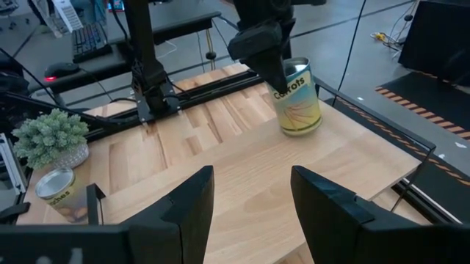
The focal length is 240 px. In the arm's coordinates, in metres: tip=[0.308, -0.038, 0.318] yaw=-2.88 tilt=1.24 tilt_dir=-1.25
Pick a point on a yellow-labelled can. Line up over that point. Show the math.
Yellow-labelled can: pixel (298, 99)
Going straight down, the gripper lands: below the image
Error right in the image ≈ 0.067 m
Error up in the image ≈ 0.223 m
Image right, in the arm's axes = (cos(yaw), sin(yaw)) = (cos(-2.88), sin(-2.88)) = (-0.966, -0.259)
Image up, in the arm's axes = (-sin(yaw), cos(yaw)) = (0.259, -0.966)
Move = error right × image right + error up × image up = 0.067 × (-0.966, -0.259) + 0.223 × (0.259, -0.966) = (-0.007, -0.233) m
Goal = tip + move = (0.308, -0.038) + (-0.007, -0.233) = (0.301, -0.271) m
Length of the move = √((-0.007)² + (-0.233)²) = 0.233 m
Lined up before the move (within 0.02 m)? 0.233 ≥ 0.02, so no
